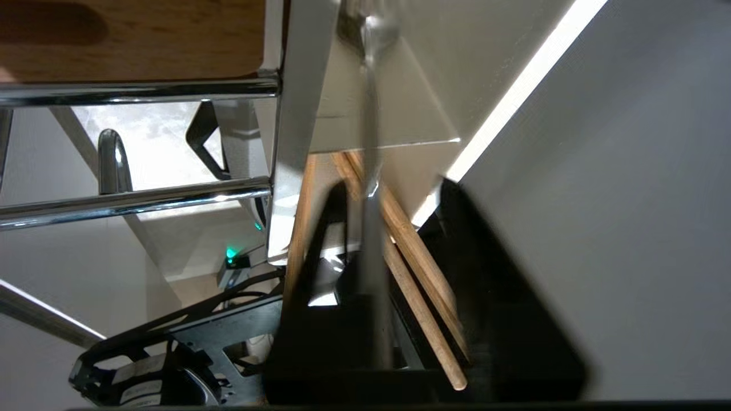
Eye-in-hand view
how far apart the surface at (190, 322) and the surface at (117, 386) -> 10.0 cm
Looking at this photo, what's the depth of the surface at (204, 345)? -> 39.2 cm
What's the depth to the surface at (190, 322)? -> 37.8 cm
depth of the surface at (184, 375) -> 38.6 cm
